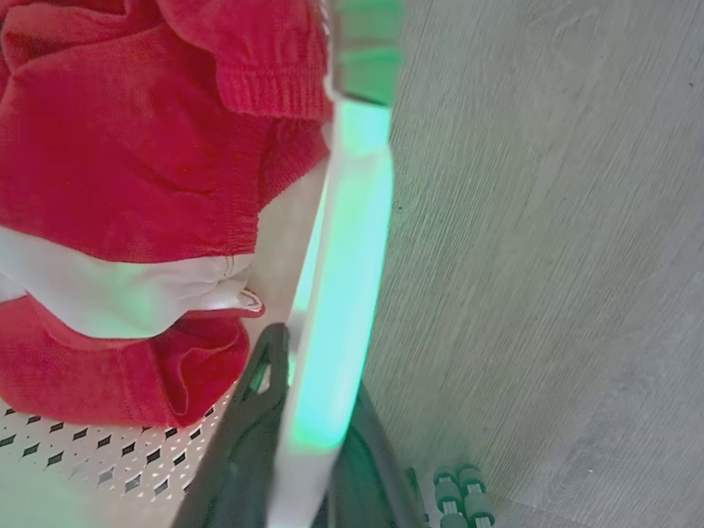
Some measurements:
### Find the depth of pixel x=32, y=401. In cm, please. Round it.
17 centimeters

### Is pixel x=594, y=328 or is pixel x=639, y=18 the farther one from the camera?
pixel x=594, y=328

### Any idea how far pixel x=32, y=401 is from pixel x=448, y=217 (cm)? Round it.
33 centimeters

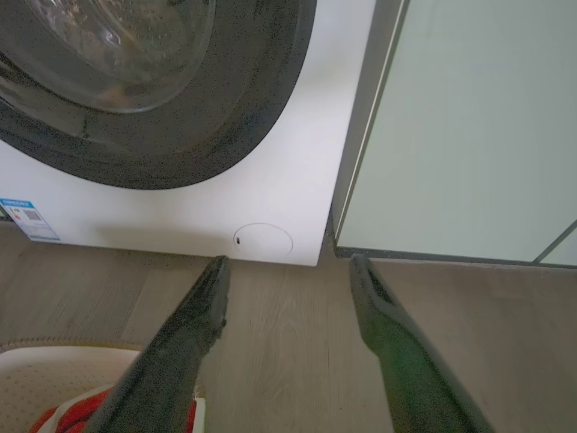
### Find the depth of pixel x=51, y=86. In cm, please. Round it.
35 centimeters

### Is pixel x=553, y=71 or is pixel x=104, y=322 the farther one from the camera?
pixel x=104, y=322

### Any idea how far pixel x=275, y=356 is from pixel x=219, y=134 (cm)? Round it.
37 centimeters

